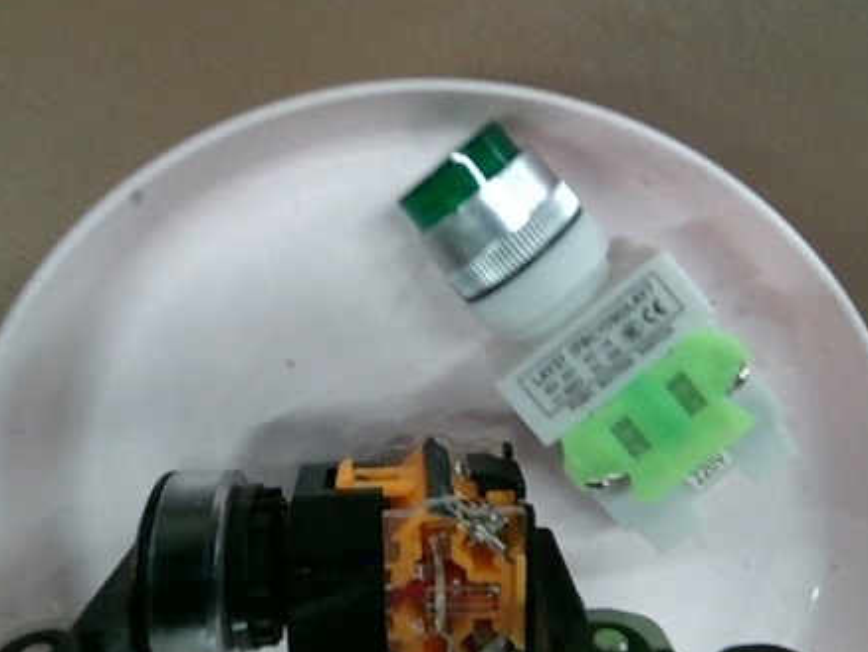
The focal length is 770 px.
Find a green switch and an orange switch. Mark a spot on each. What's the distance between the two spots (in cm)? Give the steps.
Green switch: at (589, 324), depth ≈ 12.9 cm
Orange switch: at (369, 591), depth ≈ 12.7 cm
Difference in the image plane ≈ 5.8 cm
Depth difference = 12.9 − 12.7 = 0.2 cm
Straight-line distance = √(difference in the image plane² + depth difference²) = √(5.8² + 0.2²) = 5.8 cm
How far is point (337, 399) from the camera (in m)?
0.160
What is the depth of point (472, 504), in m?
0.135
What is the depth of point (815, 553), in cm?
15.7
